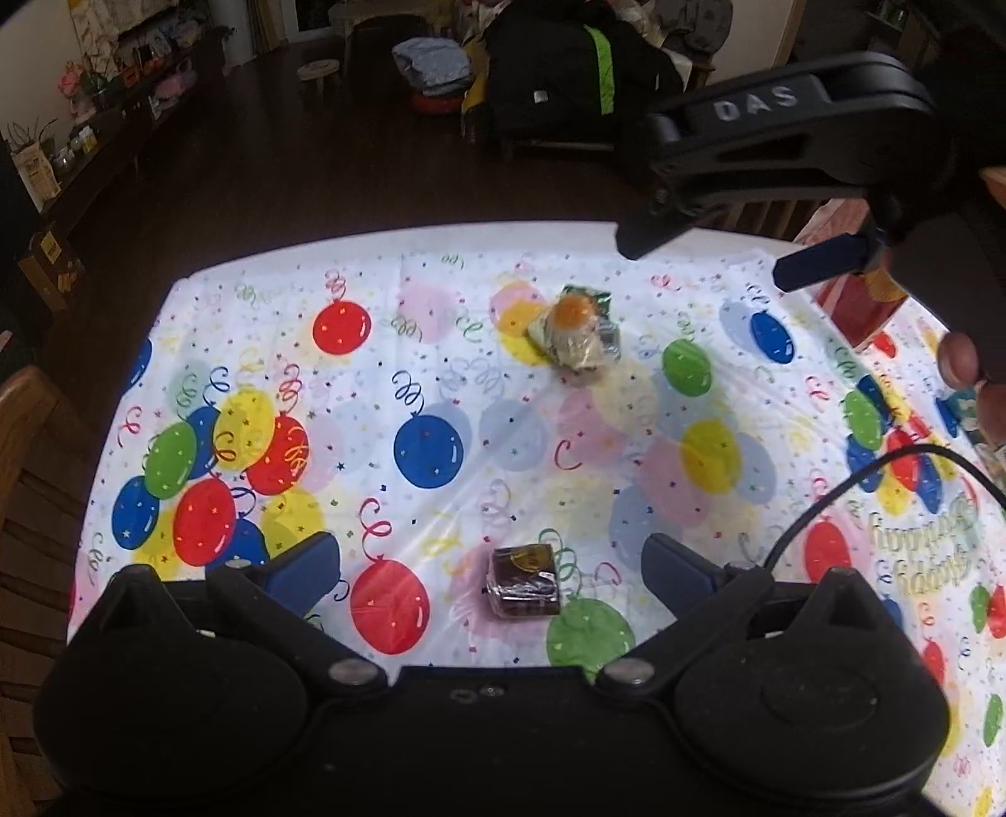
1. Using a camera-centered coordinate system with x forward, y left, z up, where is the small brown wrapped snack, in cm?
(20.3, -1.4, -6.9)
